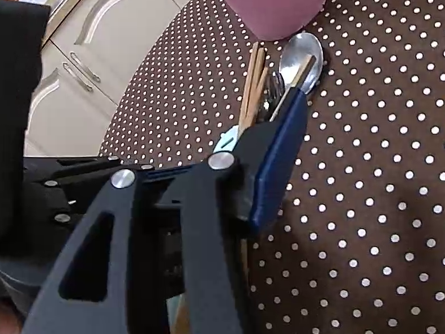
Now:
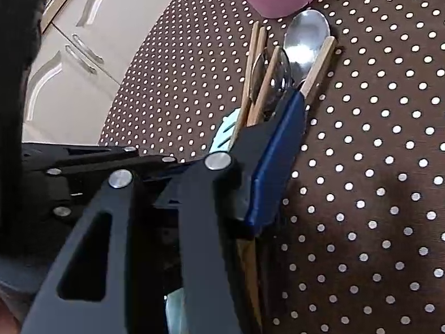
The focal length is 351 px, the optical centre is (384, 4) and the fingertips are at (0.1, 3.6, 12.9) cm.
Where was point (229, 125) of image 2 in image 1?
[227, 140]
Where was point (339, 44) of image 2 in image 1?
[332, 65]
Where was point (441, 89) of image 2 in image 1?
[426, 106]
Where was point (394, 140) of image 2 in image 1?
[382, 154]
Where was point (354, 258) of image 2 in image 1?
[344, 265]
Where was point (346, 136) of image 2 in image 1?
[337, 151]
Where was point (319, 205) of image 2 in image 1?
[311, 215]
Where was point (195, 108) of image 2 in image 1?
[193, 126]
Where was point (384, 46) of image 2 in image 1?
[374, 66]
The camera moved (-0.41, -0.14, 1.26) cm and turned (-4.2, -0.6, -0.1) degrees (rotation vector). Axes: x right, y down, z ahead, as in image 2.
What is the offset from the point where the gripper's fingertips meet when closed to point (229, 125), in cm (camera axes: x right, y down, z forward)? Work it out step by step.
In image 1: (227, 140)
Lens distortion: too large to triangulate
Depth: about 20.3 cm
Right of the camera: about -10.1 cm
Down from the camera: about 7.9 cm
From the fingertips = (right, down, depth) - fingertips = (-10.1, 7.9, 20.3) - (0.1, 3.6, 12.9) = (-10.2, 4.3, 7.4) cm
Between the fingers? no
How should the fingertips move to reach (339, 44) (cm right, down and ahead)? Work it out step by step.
In image 1: (332, 65)
Lens distortion: small
With the camera's turn undone = (332, 65) rotated by (4.2, 0.6, 0.1) degrees = (336, 39)
Disparity in y = 39 - 44 = -5 px, too small to triangulate
Depth: about 22.1 cm
Right of the camera = (x - centre x) * depth / focal length = (339 - 384) * 22.1 / 351 = -2.8 cm
Down from the camera = (y - centre y) * depth / focal length = (44 - 4) * 22.1 / 351 = 2.5 cm
From the fingertips = (right, down, depth) - fingertips = (-2.8, 2.5, 22.1) - (0.1, 3.6, 12.9) = (-2.9, -1.1, 9.2) cm
Between the fingers? no
